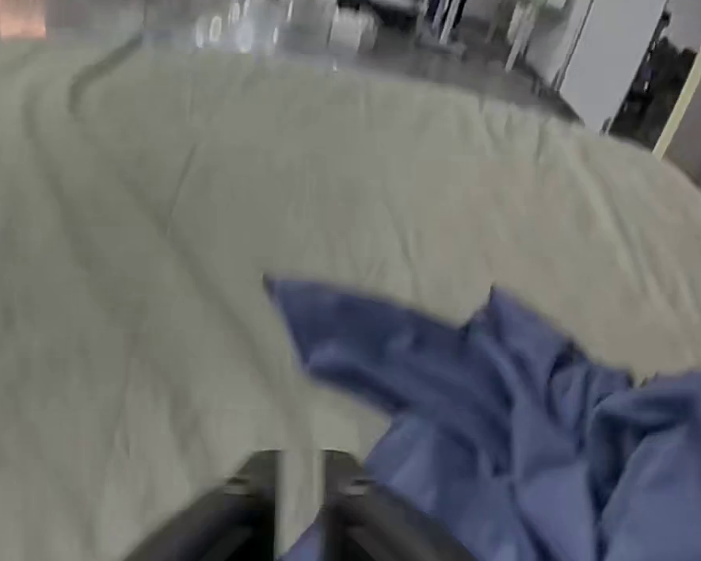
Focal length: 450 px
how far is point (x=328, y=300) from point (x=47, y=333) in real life 7.8 in
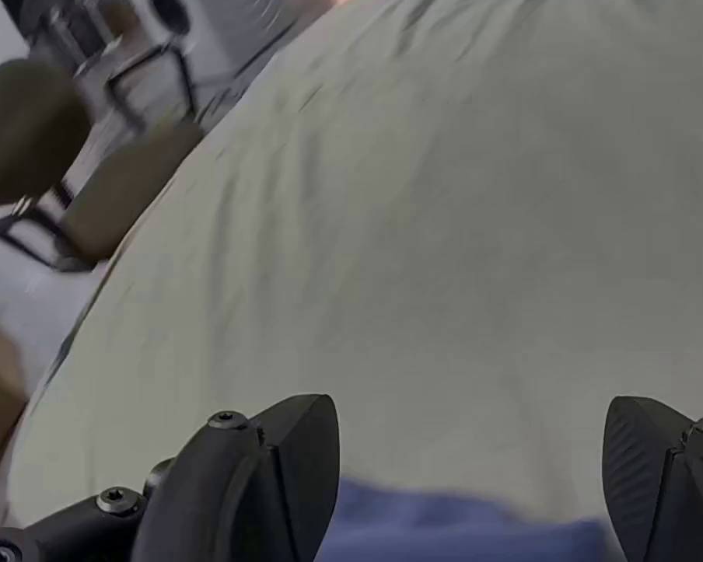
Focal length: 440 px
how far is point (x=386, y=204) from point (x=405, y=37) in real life 15.0 in
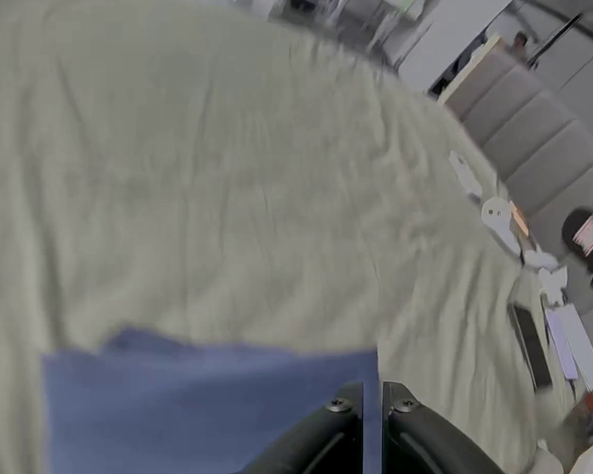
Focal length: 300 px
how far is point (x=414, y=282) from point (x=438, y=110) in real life 34.8 in
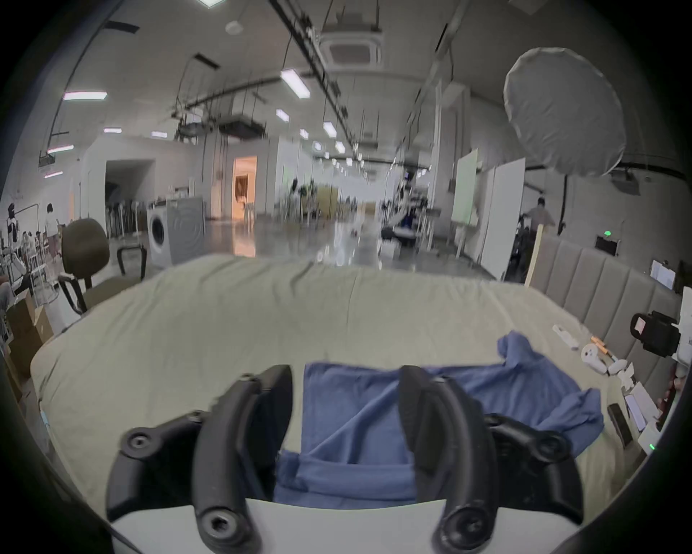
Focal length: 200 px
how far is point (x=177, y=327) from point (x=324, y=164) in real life 307.1 in
